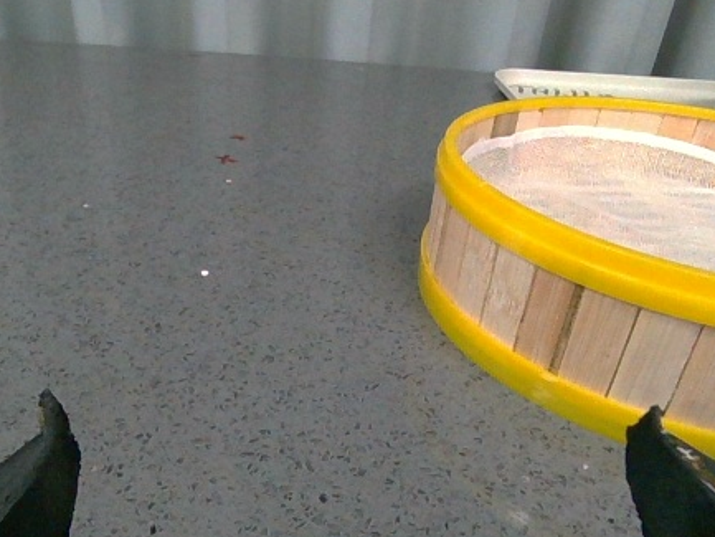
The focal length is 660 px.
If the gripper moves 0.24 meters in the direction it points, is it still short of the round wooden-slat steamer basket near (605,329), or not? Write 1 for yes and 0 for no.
0
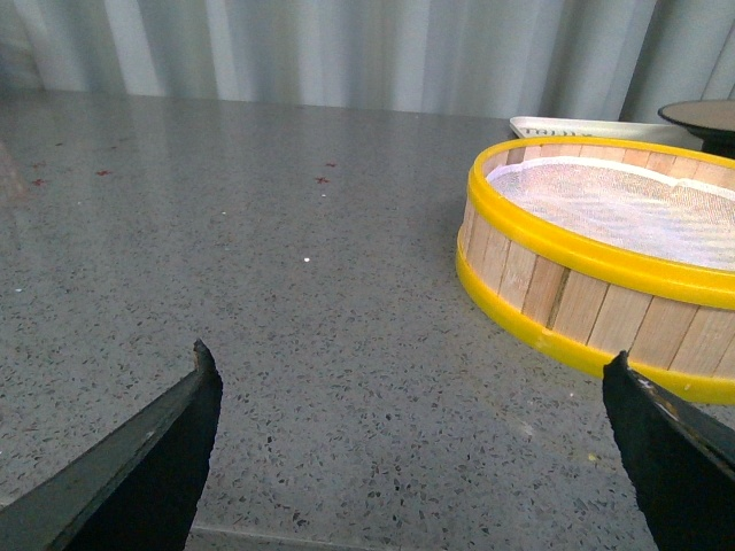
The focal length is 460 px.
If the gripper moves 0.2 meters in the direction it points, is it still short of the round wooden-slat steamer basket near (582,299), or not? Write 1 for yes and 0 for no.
0
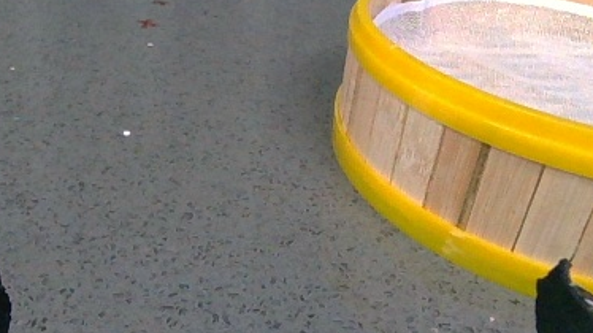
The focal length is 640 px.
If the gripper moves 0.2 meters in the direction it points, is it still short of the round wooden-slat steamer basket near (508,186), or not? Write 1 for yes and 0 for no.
0
